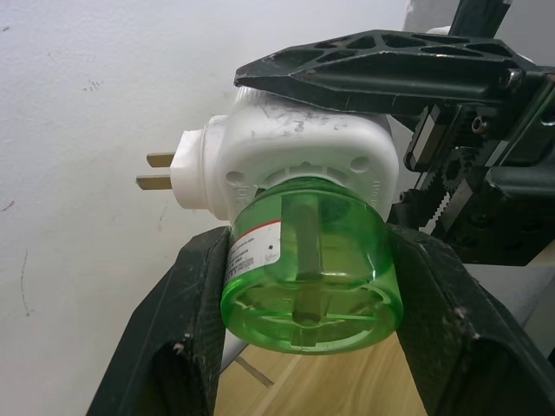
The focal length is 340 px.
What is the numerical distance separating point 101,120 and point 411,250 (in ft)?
0.661

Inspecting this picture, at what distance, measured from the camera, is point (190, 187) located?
104mm

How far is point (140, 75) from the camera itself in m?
0.219

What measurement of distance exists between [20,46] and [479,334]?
21.2 cm

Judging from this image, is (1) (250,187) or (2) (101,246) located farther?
(2) (101,246)

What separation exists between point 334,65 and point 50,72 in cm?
16.5

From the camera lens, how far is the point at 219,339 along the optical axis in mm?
73

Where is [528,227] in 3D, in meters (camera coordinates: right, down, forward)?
(0.073, 0.006, 0.099)

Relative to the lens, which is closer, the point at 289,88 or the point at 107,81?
the point at 289,88

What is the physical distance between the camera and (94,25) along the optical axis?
189 millimetres

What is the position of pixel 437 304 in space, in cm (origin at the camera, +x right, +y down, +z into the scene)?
(3.0, 1.9, 6.4)

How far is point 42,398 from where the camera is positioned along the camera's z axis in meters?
0.238

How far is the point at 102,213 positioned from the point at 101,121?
6.0cm

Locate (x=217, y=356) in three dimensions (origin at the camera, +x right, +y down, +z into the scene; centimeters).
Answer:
(-1.2, 3.1, 7.1)

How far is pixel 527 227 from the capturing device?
99 mm

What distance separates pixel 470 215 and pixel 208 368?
0.083 m

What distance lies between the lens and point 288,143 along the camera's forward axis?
0.086 m

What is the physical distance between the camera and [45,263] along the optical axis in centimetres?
20.8

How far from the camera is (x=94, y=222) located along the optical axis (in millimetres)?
225

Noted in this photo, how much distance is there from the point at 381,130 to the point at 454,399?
62 millimetres

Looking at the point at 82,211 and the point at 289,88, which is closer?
the point at 289,88
